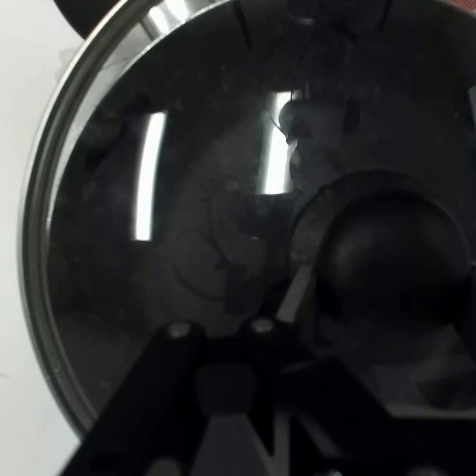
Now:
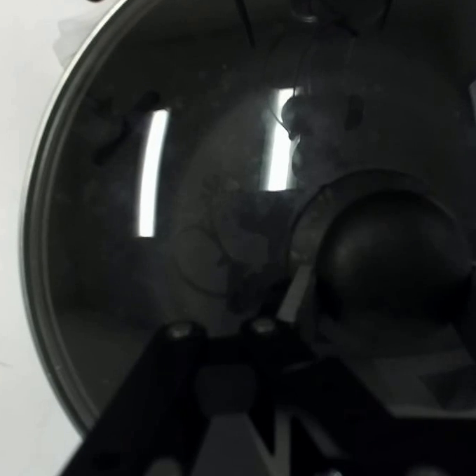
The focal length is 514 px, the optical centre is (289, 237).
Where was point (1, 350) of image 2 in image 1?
out of view
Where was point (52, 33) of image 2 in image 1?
[53, 56]
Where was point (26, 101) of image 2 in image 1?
[28, 120]
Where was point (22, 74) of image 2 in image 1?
[24, 95]
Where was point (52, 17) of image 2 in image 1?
[54, 42]
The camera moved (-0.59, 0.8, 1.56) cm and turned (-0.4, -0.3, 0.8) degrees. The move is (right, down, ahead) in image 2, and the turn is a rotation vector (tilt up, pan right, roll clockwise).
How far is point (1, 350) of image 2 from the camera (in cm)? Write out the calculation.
Same point in image 1: out of view, so can't triangulate
Depth by eye ≈ 30.9 cm
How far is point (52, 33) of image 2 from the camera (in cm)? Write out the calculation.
Same point in image 1: (53, 56)
Lens distortion: small
With the camera's turn undone = (53, 56) rotated by (0.4, 0.3, -0.8) degrees = (53, 56)
Shift in y = 56 − 33 = 23 px
Pixels from centre = 56 − 237 = -181 px
Depth = (focal length × move down − pixels from centre × move ahead) ÷ shift = (514 × 0.8 − (-181) × 1.56) ÷ 23 = (411.2 − (-282.36)) ÷ 23 = 693.56 ÷ 23 = 30.2 cm
